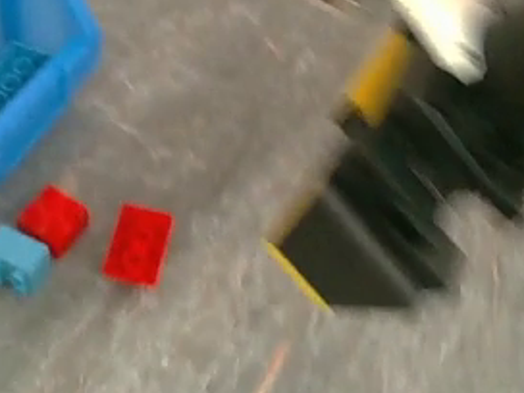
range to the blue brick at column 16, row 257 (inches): 16.7
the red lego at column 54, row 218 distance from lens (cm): 45.4
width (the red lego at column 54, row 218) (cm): 3.5
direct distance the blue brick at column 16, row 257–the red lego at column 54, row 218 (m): 0.039
